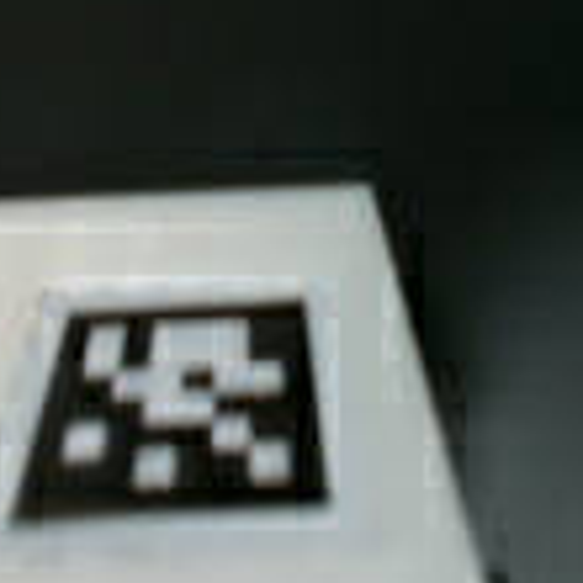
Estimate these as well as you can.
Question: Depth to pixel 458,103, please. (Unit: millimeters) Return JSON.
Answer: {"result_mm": 84}

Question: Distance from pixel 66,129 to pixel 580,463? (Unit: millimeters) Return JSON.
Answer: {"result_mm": 58}

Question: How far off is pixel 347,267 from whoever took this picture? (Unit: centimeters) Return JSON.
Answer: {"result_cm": 7.5}

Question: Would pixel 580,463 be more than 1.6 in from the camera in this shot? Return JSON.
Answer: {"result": true}

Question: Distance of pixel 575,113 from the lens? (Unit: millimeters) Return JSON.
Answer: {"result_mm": 84}

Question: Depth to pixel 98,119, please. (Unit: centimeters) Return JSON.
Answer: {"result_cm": 8.4}

